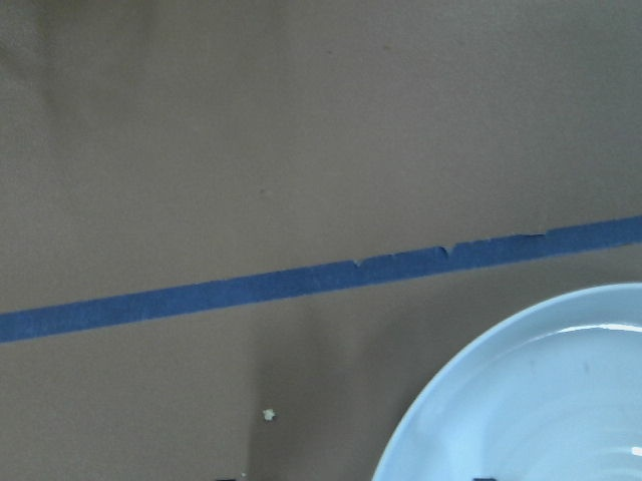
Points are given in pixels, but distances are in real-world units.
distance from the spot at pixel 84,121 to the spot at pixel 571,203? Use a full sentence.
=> The estimated distance from the spot at pixel 571,203 to the spot at pixel 84,121 is 17.7 cm.
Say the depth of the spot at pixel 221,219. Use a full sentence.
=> The distance between the lens and the spot at pixel 221,219 is 16.4 cm.
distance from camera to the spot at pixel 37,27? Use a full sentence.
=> Measured from the camera, the spot at pixel 37,27 is 16.9 cm away.
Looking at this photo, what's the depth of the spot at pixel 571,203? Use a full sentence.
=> The range from the camera to the spot at pixel 571,203 is 16.9 cm.
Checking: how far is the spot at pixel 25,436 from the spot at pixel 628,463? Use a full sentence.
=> The actual distance between the spot at pixel 25,436 and the spot at pixel 628,463 is close to 20.0 cm.
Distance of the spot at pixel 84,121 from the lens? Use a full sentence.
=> The z-distance from the camera to the spot at pixel 84,121 is 16.6 cm.
